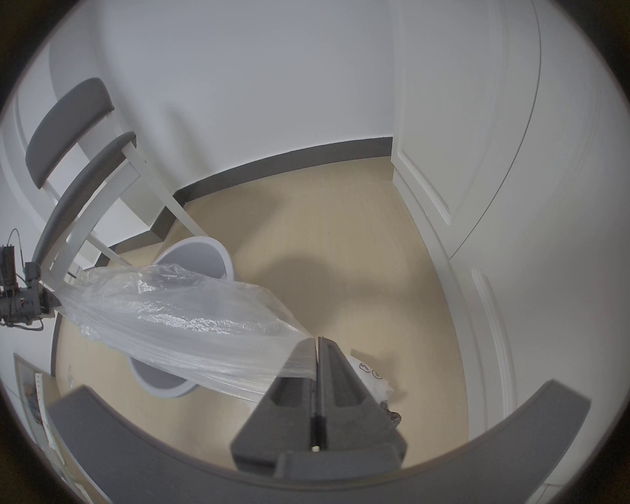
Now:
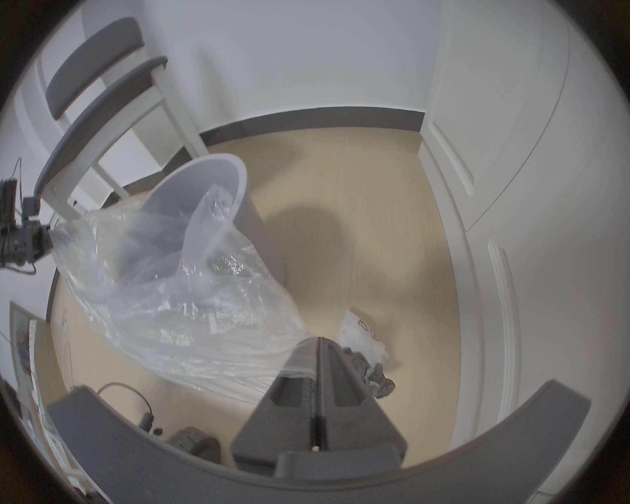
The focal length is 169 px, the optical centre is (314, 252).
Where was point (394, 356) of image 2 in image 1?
[399, 388]
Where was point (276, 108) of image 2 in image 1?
[251, 156]
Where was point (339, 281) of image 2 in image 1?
[336, 327]
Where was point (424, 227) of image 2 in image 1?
[408, 257]
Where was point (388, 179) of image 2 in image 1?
[367, 215]
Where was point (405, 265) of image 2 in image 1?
[396, 300]
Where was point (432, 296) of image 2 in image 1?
[427, 324]
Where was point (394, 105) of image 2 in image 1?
[362, 136]
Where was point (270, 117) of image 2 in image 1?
[247, 166]
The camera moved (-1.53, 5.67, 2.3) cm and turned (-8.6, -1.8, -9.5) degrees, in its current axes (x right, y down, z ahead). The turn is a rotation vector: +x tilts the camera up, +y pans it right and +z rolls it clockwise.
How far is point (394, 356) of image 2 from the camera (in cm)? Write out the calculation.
In image 1: (399, 388)
Lens distortion: too large to triangulate
Depth by eye ≈ 26.6 cm
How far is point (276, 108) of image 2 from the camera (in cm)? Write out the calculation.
In image 1: (251, 156)
Lens distortion: too large to triangulate
Depth by eye ≈ 58.6 cm
